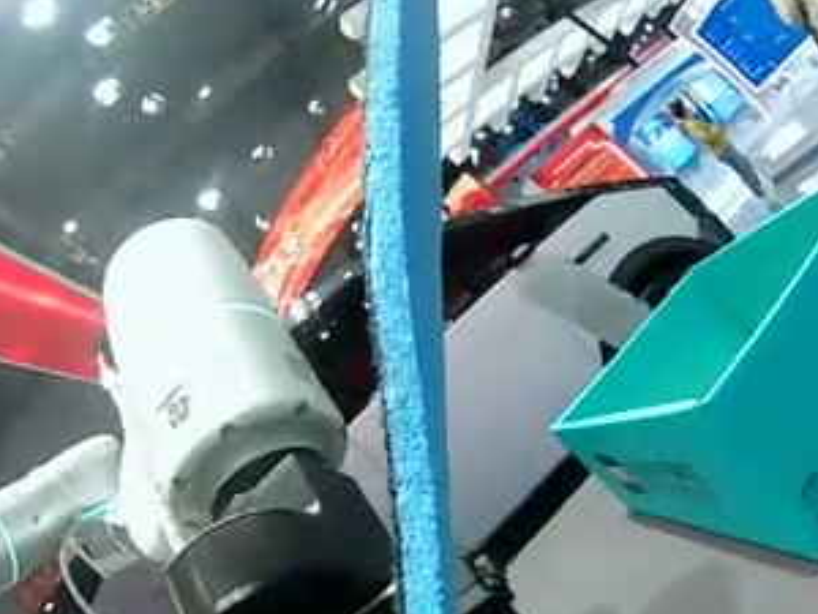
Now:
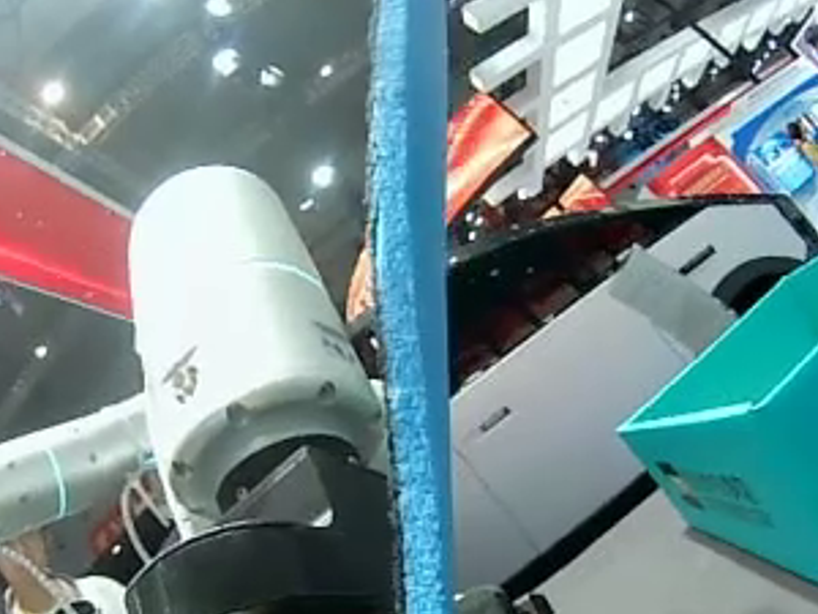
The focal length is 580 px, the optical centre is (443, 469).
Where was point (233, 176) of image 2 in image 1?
[194, 227]
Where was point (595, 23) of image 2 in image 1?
[472, 21]
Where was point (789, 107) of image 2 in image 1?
[668, 88]
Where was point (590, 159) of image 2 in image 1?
[471, 157]
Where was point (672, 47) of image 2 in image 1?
[548, 39]
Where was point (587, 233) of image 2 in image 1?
[478, 234]
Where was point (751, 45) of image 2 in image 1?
[628, 29]
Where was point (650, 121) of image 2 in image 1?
[529, 113]
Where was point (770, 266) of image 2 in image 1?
[664, 246]
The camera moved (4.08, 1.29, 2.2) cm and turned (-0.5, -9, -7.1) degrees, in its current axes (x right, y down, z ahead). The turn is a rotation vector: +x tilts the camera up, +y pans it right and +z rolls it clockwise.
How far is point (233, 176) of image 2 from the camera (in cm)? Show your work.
Match in image 1: (194, 227)
Lens distortion: too large to triangulate
Depth by eye ≈ 27.6 cm
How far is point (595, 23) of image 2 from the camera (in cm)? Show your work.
Match in image 1: (472, 21)
Lens distortion: too large to triangulate
Depth by eye ≈ 592.6 cm
